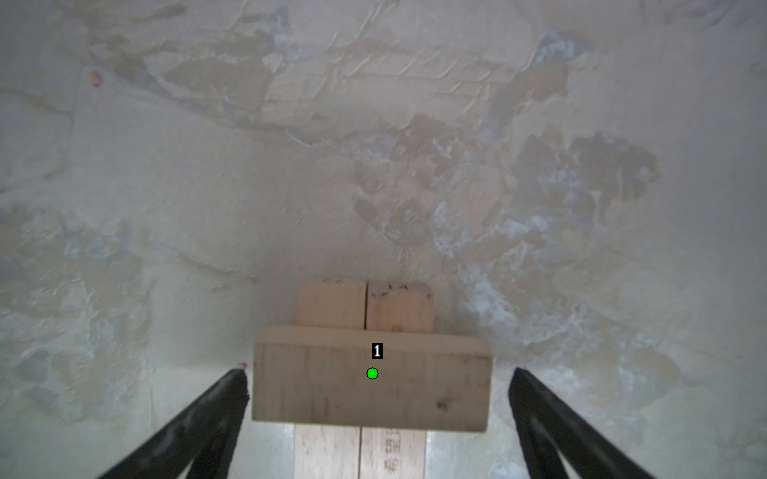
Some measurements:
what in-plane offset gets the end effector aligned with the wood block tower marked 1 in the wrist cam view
left: 0.001 metres / up: 0.012 metres
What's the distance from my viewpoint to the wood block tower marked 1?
0.086 metres
